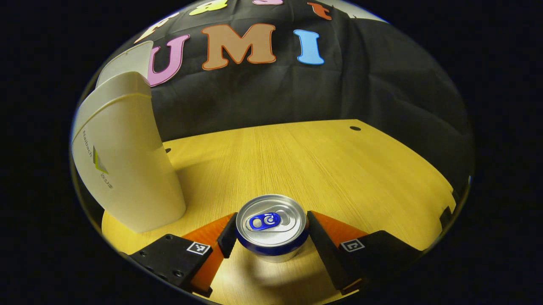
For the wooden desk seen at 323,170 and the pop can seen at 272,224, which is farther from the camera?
Between the wooden desk seen at 323,170 and the pop can seen at 272,224, the object deeper in the scene is the wooden desk.
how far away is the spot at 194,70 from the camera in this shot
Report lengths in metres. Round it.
From where the picture was taken, the spot at 194,70 is about 0.40 m away.
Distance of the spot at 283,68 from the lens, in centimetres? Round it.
The distance between the lens and the spot at 283,68 is 49 cm.
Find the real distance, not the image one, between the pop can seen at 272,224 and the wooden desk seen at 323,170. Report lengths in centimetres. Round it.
Between the pop can seen at 272,224 and the wooden desk seen at 323,170, the distance is 24 cm.
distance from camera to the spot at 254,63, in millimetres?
Along the camera's viewing axis, the spot at 254,63 is 455 mm out.
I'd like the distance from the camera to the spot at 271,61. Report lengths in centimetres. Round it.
The camera is separated from the spot at 271,61 by 46 cm.
